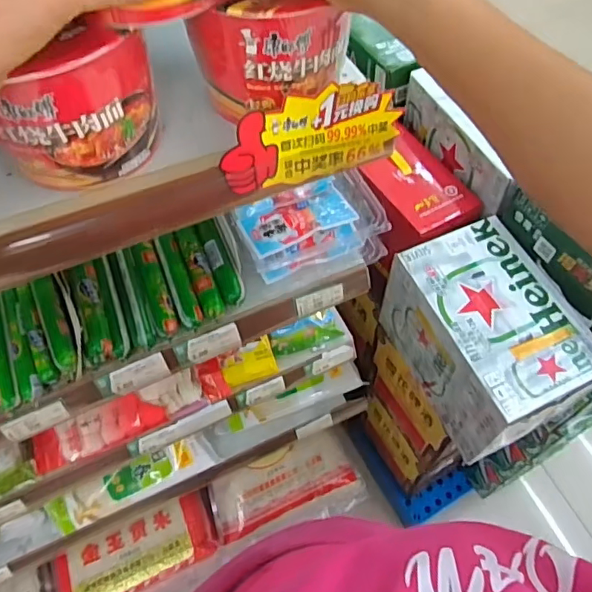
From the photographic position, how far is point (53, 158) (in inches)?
13.47

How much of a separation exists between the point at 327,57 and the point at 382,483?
1260 mm

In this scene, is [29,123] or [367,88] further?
[367,88]

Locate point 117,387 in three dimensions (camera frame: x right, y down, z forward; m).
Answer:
(-0.185, 0.095, 0.574)

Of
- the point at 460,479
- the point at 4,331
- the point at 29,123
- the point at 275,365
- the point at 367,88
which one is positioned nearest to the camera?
the point at 29,123

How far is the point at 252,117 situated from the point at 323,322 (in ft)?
1.553

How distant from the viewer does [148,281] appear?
600 millimetres

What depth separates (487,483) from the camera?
125.9 centimetres

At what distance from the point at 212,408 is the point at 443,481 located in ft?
2.759

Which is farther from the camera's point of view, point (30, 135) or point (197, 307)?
point (197, 307)

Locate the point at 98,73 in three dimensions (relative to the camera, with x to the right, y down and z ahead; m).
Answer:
(-0.124, -0.141, 0.335)

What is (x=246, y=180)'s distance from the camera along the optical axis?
394 millimetres

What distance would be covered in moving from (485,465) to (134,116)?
1.143 meters

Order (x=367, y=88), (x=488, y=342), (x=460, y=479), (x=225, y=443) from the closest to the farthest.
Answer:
(x=367, y=88) → (x=488, y=342) → (x=225, y=443) → (x=460, y=479)

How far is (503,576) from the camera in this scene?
25.4 centimetres

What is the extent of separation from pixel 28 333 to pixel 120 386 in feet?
0.340

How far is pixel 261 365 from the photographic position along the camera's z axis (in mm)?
761

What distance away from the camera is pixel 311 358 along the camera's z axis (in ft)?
2.566

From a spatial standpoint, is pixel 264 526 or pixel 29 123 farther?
pixel 264 526

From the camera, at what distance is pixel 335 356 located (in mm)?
791

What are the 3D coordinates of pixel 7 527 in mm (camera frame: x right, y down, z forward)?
(-439, 353, 864)

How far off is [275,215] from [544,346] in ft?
1.278

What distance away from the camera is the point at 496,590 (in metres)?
0.244
